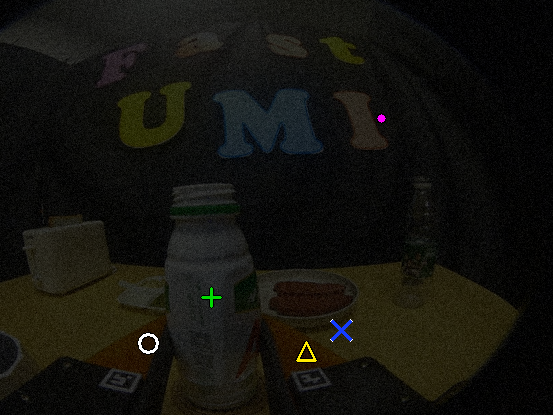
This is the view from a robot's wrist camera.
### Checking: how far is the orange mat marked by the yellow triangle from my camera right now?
90 mm

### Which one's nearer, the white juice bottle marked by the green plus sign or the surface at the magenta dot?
the white juice bottle marked by the green plus sign

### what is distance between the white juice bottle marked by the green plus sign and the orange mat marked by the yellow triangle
59 mm

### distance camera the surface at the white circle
80 mm

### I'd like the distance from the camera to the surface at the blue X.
243 mm

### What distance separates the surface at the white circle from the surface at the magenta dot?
902 mm

